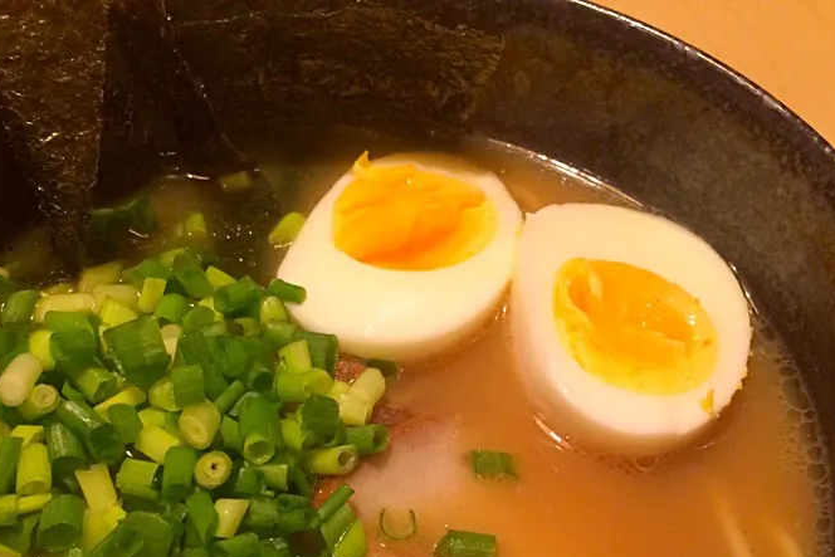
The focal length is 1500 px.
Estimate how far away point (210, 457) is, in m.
0.24
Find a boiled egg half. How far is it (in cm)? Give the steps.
Pixel: (625, 327)
Edge pixels: (542, 209), (701, 430)
Span in the image = √((701 − 542)² + (430 − 209)²) = 272 px
True span ≈ 4.9 cm
Depth = focal length × true span / span in the image = 1500 × 4.9 / 272 = 27.0 cm
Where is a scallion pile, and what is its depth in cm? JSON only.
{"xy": [150, 474], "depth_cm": 23.8}
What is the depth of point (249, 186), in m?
0.30
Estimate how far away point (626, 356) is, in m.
0.27
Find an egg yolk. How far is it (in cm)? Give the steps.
Pixel: (633, 327)
Edge pixels: (556, 283), (712, 371)
Span in the image = √((712 − 556)² + (371 − 283)²) = 179 px
True span ≈ 3.2 cm
Depth = focal length × true span / span in the image = 1500 × 3.2 / 179 = 26.8 cm
